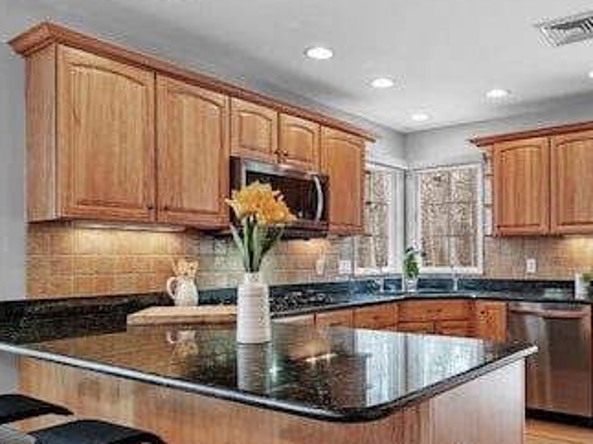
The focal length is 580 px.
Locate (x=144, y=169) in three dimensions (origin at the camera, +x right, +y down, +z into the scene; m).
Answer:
(-0.76, -0.26, 3.20)

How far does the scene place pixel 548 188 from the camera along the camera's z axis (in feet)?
14.3

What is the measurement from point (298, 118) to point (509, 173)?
1.83m

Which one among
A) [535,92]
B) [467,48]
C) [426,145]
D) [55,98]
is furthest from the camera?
[426,145]

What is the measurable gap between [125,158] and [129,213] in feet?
0.91

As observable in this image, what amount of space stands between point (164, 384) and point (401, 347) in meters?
0.77

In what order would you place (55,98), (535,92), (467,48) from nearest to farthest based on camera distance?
(55,98) < (467,48) < (535,92)

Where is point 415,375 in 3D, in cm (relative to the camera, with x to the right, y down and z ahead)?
(30, 39, 141)

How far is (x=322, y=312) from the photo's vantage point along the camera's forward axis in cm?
379

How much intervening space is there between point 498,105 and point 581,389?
2.37 metres

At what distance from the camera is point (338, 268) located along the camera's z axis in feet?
16.2

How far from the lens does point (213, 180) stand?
3.53m

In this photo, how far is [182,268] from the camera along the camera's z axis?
3.51 metres

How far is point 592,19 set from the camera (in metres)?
2.97

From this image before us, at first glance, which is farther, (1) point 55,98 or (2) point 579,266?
(2) point 579,266

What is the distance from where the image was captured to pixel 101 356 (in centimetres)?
187

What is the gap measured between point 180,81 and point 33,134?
795 mm

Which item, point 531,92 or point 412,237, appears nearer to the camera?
point 531,92

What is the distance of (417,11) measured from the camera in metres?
3.03

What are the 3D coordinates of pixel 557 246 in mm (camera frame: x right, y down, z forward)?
(2218, 204, 4623)

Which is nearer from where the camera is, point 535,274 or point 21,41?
point 21,41

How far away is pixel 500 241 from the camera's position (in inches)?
198

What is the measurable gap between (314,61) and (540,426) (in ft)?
9.98
